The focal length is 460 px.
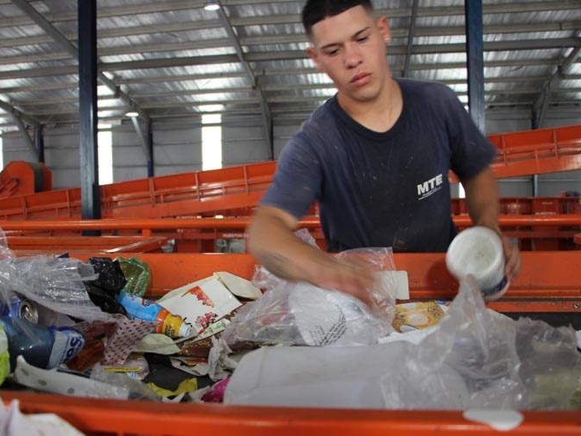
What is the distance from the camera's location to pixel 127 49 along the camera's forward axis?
10.8 metres

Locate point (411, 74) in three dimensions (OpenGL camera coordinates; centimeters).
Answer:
(328, 393, -1278)

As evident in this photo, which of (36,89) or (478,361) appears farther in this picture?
(36,89)

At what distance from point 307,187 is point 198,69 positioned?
1190cm

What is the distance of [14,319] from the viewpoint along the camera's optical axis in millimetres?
1075

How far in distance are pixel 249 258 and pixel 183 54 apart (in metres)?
10.7

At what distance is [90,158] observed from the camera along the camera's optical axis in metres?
5.76

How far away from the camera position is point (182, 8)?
9178 millimetres

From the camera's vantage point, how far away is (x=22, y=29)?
9.88 meters

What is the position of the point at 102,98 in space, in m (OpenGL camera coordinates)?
(-5.70, 3.61, -13.53)

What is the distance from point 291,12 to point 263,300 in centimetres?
927

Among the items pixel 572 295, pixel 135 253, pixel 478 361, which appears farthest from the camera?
pixel 135 253

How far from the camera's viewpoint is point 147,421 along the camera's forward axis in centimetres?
58

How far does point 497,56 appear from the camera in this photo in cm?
1216

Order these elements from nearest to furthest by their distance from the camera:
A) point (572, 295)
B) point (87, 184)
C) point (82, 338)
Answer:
point (82, 338), point (572, 295), point (87, 184)

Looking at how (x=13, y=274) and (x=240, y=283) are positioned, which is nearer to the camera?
(x=13, y=274)

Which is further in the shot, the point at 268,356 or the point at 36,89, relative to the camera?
the point at 36,89

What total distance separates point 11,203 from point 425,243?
21.8 ft

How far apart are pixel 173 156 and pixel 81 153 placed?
33.8 ft

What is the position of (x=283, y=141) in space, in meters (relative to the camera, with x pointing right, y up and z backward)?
(-0.25, 2.58, -15.44)

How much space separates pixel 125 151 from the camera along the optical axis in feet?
52.8

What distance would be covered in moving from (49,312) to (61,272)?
0.14 meters

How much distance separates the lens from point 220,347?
138cm
